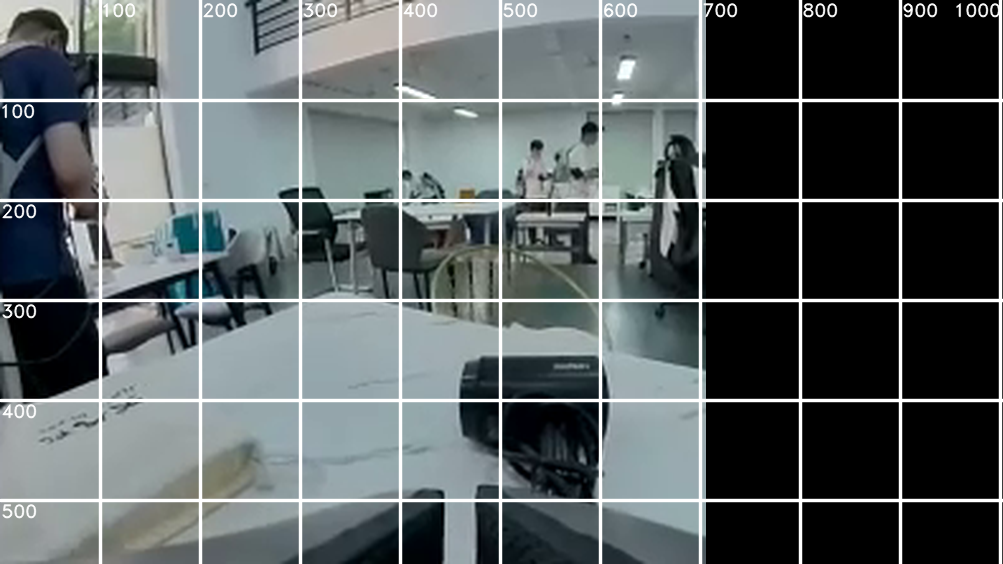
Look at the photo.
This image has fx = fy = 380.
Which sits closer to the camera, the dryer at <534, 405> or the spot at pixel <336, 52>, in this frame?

The dryer at <534, 405>

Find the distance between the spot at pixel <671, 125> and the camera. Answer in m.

4.59 metres

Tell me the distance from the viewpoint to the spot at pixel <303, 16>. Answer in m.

4.64 metres

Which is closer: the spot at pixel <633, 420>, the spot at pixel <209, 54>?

The spot at pixel <633, 420>

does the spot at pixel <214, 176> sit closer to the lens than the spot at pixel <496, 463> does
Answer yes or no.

No

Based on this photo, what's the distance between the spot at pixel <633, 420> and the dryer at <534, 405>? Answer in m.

0.12 metres

